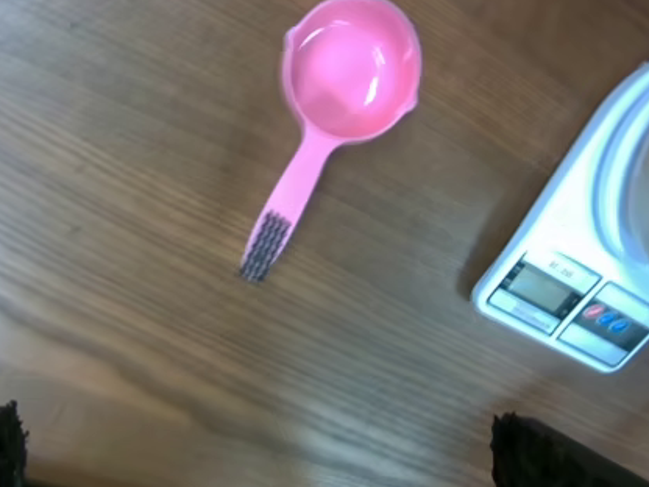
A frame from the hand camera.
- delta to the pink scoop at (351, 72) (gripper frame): right 0.05 m, up 0.04 m, forward 0.24 m
